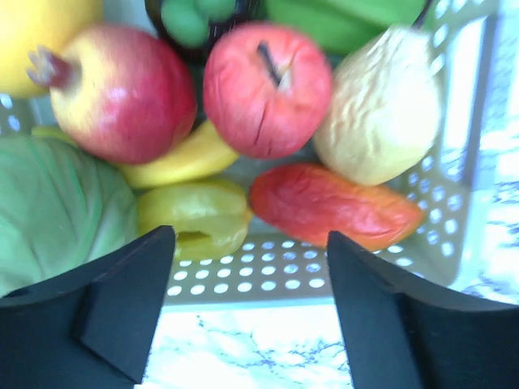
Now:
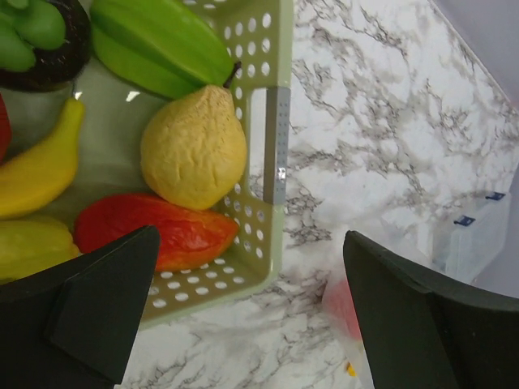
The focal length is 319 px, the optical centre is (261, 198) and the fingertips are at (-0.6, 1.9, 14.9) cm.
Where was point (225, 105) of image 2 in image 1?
[406, 50]
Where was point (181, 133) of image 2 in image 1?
[341, 87]
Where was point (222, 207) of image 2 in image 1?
[406, 187]
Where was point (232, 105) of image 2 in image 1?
[422, 51]
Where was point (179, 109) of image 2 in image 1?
[348, 61]
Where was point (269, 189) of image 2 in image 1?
[469, 167]
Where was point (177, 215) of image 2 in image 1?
[345, 192]
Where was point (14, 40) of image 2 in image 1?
[191, 14]
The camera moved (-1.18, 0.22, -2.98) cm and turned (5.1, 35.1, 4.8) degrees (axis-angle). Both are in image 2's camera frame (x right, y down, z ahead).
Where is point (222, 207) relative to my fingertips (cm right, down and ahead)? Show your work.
In image 1: (406, 187)
Lens distortion: small
Corrected for the turn = (406, 187) rotated by (-5.1, -35.1, -4.8) degrees = (201, 213)
Shift in x = 201 - 222 = -21 px
Pixels from centre = 201 - 261 = -60 px
Depth = (focal length * move right - pixels from centre * move ahead) / shift = (319 * (-1.18) - (-60) * (-2.98)) / (-21) = (-376.42 - 178.8) / (-21) = -555.22 / (-21) = 26.4 cm
Right of the camera = (x - centre x) * depth / focal length = (222 - 261) * 26.4 / 319 = -3.2 cm
Down from the camera = (y - centre y) * depth / focal length = (207 - 198) * 26.4 / 319 = 0.7 cm
From the fingertips = (right, down, depth) - fingertips = (-3.2, 0.7, 26.4) - (-0.6, 1.9, 14.9) = (-2.6, -1.2, 11.5) cm
Would the fingertips close on that exact spot? no
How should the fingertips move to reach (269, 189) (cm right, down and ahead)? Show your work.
In image 1: (469, 167)
Lens distortion: small, but the parallax is too slight for a reliable depth
Estimated depth: about 22.5 cm
Right of the camera = (x - centre x) * depth / focal length = (269 - 261) * 22.5 / 319 = 0.6 cm
Down from the camera = (y - centre y) * depth / focal length = (189 - 198) * 22.5 / 319 = -0.6 cm
From the fingertips = (right, down, depth) - fingertips = (0.6, -0.6, 22.5) - (-0.6, 1.9, 14.9) = (1.2, -2.5, 7.6) cm
Would the fingertips close on that exact spot? no
